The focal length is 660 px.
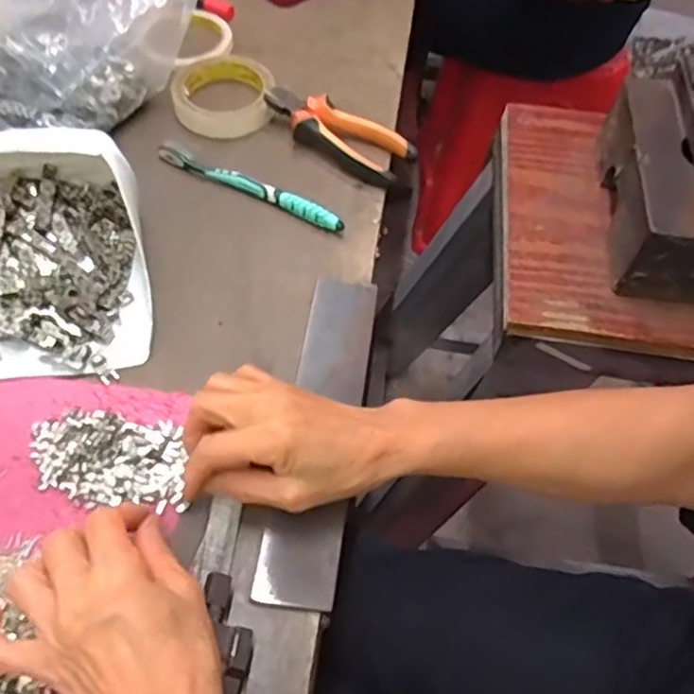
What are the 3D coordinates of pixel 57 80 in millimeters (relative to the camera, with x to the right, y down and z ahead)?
(-246, -226, 557)

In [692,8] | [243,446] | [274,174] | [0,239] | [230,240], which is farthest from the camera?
[692,8]

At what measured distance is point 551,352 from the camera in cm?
58.8

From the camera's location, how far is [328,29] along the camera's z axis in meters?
0.740

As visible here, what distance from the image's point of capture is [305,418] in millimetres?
381

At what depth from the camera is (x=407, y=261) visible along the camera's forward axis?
1.482 meters

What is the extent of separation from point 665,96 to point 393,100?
260mm

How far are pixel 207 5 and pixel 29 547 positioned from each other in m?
0.586

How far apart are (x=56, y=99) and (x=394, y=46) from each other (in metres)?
0.351

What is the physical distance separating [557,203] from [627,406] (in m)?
0.292

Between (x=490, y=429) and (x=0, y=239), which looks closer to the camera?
(x=490, y=429)

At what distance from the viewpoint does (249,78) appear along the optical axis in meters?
0.652

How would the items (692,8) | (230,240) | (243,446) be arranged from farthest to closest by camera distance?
(692,8) → (230,240) → (243,446)

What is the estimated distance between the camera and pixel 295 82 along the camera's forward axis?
690 mm

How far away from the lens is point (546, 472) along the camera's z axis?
0.407m

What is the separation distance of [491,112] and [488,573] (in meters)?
0.885

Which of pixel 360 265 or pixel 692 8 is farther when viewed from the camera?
pixel 692 8

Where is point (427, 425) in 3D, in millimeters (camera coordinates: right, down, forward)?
(50, 49, 404)

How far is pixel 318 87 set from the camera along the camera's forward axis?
0.691 meters

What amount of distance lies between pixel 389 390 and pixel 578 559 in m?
0.468

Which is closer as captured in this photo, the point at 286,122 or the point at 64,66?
the point at 64,66

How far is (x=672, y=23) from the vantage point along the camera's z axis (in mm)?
1994

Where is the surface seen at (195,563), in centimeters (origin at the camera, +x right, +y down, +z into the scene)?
(-9.2, 13.1, 39.6)
